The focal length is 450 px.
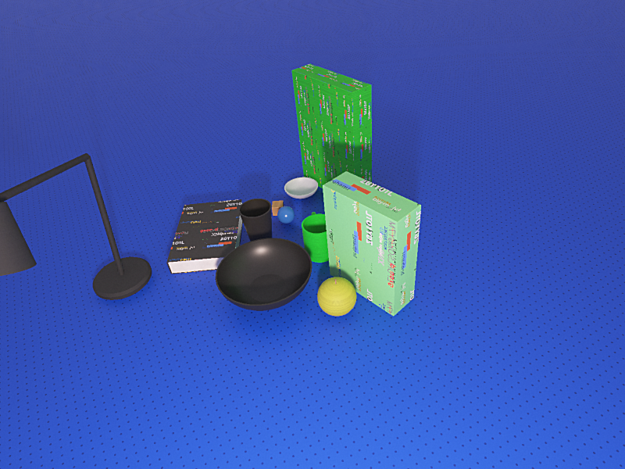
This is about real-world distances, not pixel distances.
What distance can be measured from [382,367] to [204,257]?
421 mm

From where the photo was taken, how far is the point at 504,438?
2.037 ft

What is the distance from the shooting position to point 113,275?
36.38 inches

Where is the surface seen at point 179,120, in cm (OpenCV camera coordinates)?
(-45.5, -38.9, 153.8)

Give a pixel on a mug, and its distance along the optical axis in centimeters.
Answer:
(316,241), 89.2 centimeters

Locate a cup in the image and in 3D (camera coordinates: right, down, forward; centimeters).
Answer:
(259, 223), at (-11.0, -2.4, 93.5)

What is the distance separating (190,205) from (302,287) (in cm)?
41.4

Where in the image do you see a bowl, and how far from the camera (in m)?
(301, 187), 1.143 m

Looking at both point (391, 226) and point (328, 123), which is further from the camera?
point (328, 123)

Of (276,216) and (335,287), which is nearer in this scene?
(335,287)

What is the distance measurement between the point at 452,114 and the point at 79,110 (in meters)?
1.346

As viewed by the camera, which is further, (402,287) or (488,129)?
(488,129)

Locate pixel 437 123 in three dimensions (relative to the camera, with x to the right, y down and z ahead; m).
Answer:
(0.378, -0.334, 1.358)

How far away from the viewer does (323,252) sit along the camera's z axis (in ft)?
2.985

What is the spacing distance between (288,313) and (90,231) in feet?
1.878

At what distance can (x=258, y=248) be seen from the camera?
36.28 inches

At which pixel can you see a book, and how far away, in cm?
[205, 236], 97.3 cm

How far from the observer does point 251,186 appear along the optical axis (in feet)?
3.857

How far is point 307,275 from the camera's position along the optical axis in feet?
2.802

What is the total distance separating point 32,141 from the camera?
4.946 ft

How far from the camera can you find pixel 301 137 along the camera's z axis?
1106mm
